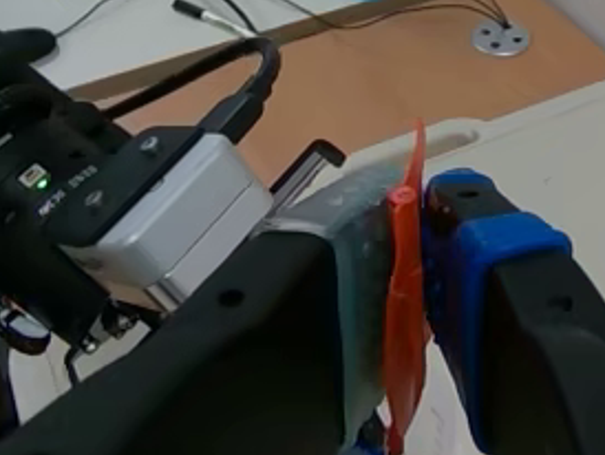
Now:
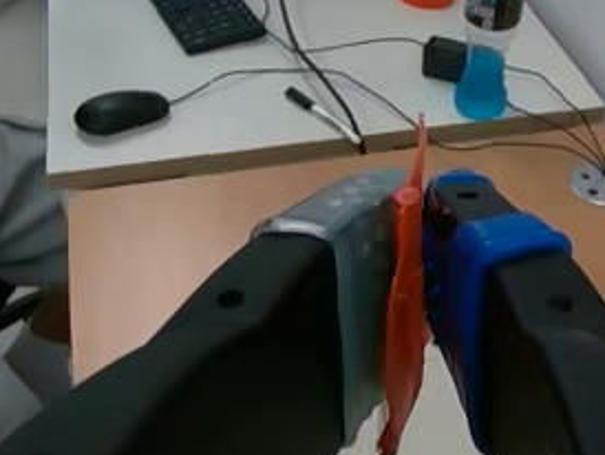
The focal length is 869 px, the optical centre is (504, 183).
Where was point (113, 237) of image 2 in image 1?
hidden
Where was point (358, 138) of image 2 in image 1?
[254, 34]
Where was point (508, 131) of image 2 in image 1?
[404, 3]
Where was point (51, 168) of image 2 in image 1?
out of view
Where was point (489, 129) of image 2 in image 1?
[384, 4]
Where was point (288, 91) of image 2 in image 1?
[175, 3]
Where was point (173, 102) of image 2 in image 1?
[59, 35]
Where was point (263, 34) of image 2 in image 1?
out of view
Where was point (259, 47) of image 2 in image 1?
out of view
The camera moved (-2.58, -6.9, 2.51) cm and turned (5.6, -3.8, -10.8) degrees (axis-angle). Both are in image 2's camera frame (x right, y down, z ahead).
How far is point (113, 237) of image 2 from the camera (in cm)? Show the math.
In image 1: hidden, so can't triangulate
Estimated depth ≈ 89.7 cm
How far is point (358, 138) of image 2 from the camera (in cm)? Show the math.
In image 1: (254, 34)
Lens distortion: small
With the camera's turn undone = (254, 34) rotated by (-5.6, 3.8, 10.8) degrees = (341, 84)
Disparity in y = 84 - 138 = -54 px
Pixels from centre = 84 - 183 = -99 px
Depth = (focal length × move down - pixels from centre × move ahead) / disparity = (869 × (-6.9) - (-99) × 2.51) / (-54) = (-5996.1 - (-248.49)) / (-54) = -5747.61 / (-54) = 106.4 cm
